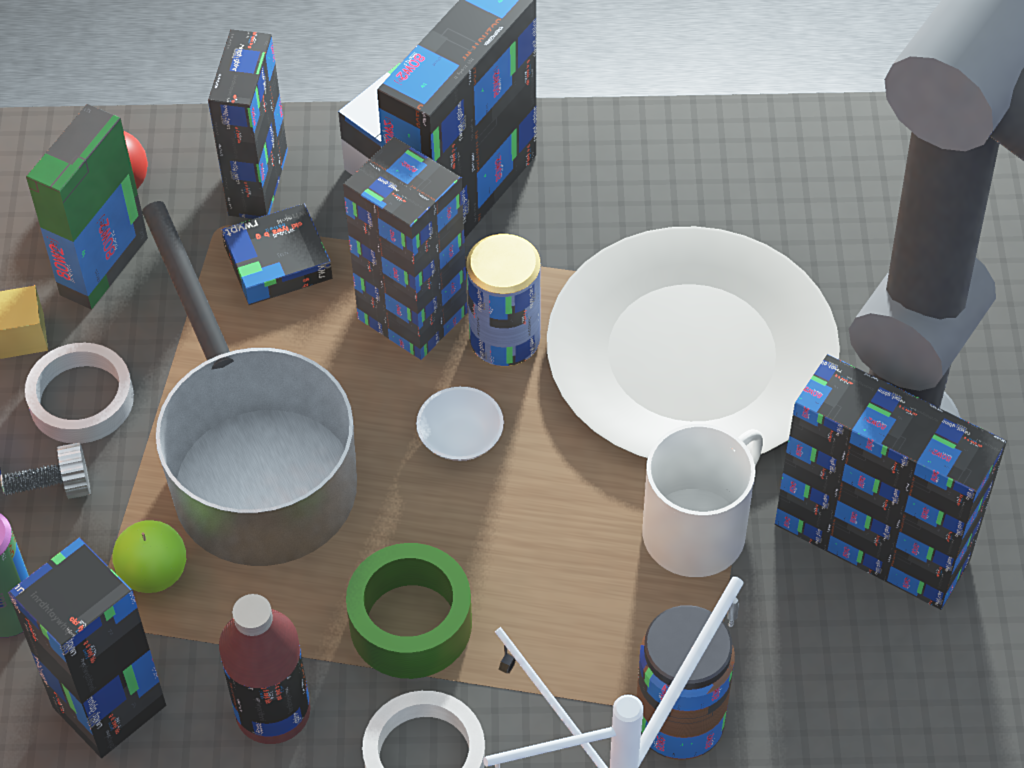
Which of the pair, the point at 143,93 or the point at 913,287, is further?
the point at 143,93

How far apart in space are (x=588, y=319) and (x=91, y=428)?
0.47 m

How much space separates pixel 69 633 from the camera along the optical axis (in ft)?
5.83

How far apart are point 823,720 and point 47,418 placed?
0.74 meters

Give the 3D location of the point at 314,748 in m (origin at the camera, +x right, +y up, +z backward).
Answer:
(-0.165, -0.304, -1.941)

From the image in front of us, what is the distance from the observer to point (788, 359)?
2148 mm

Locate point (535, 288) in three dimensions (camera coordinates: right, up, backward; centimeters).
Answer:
(2.1, 8.5, -207.8)

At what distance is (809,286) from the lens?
218.0cm

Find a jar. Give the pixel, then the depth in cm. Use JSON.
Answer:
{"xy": [701, 692], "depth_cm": 182.9}

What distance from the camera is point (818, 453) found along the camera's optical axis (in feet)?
6.34

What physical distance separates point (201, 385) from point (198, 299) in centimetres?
7.8

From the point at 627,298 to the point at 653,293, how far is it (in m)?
0.03

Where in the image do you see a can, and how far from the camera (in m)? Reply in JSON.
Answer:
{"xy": [504, 299], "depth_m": 2.064}

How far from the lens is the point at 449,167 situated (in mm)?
2125

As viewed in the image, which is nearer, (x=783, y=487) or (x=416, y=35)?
(x=783, y=487)

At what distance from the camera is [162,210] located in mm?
2107

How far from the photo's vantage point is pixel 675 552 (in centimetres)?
200.1

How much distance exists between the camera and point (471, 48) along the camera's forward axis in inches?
81.85

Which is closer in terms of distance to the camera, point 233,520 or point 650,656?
point 650,656
